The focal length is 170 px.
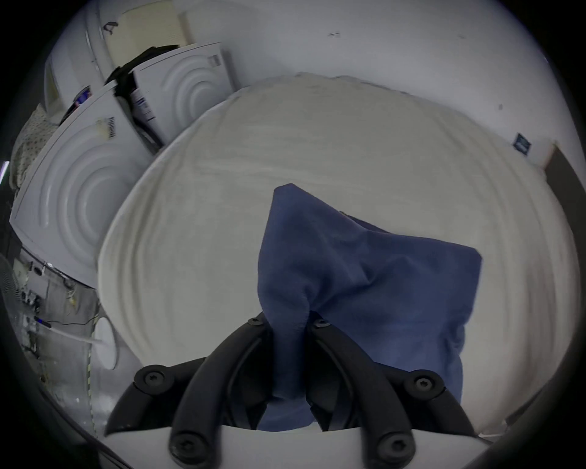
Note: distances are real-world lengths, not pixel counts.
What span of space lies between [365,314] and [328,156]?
0.238m

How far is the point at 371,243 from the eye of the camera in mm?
164

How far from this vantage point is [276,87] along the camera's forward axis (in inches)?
21.49

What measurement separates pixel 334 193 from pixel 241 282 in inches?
6.43

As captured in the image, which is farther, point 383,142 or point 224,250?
point 383,142

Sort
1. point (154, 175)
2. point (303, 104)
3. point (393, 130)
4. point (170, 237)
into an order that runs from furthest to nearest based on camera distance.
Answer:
point (303, 104) → point (154, 175) → point (393, 130) → point (170, 237)

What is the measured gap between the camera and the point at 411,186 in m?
0.218

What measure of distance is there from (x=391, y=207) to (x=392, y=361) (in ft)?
0.599

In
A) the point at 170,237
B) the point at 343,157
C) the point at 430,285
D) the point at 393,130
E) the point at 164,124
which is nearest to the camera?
the point at 430,285

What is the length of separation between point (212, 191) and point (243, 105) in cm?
41.1

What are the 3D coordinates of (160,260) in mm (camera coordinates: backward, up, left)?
(-215, -38, 204)

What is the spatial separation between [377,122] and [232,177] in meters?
0.345

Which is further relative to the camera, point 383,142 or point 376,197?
point 383,142

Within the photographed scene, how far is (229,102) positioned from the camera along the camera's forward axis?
20.07 inches

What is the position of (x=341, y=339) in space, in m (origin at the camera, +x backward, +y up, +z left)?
(-0.073, -0.050, -0.024)

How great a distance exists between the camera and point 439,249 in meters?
0.157

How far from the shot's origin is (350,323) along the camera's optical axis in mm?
136

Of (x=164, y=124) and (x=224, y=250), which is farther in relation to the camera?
(x=164, y=124)

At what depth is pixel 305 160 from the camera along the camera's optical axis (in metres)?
0.265

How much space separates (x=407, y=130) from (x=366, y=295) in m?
0.392

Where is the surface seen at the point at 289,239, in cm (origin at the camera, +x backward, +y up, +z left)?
(-12.2, -0.3, 0.3)

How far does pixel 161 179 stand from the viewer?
1.033ft

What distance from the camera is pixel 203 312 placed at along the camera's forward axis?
17.4 cm
